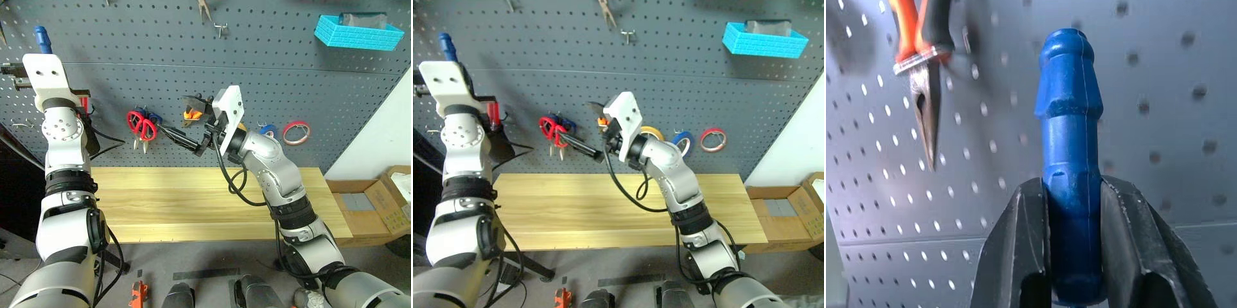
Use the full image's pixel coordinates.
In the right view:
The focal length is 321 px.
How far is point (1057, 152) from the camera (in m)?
0.094
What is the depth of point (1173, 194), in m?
0.162
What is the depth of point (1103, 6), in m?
0.162
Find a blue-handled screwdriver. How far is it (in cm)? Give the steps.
Position in the image: (1069, 167)
Opposite edges: (1068, 29), (1071, 304)
Span in pixels = √((1071 - 1068)² + (304 - 29)²) = 275 px
Physical span ≈ 8.4 cm
Distance from the camera = focal length × physical span / span in pixels = 321 × 8.4 / 275 = 9.8 cm
